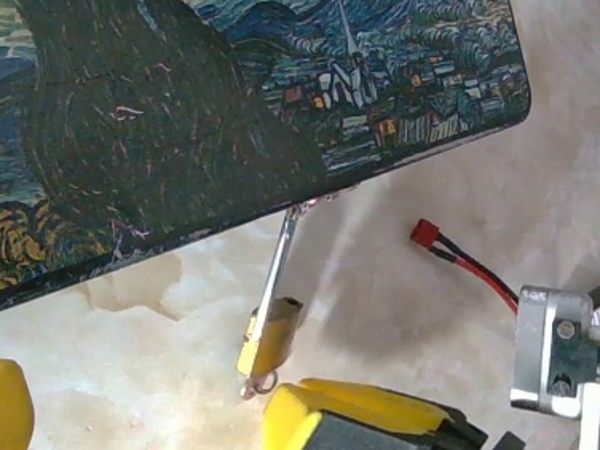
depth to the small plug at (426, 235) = 339mm
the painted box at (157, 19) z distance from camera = 162mm
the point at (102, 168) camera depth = 153mm
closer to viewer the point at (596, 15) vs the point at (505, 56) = The point at (505, 56)
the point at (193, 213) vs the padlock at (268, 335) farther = The padlock at (268, 335)
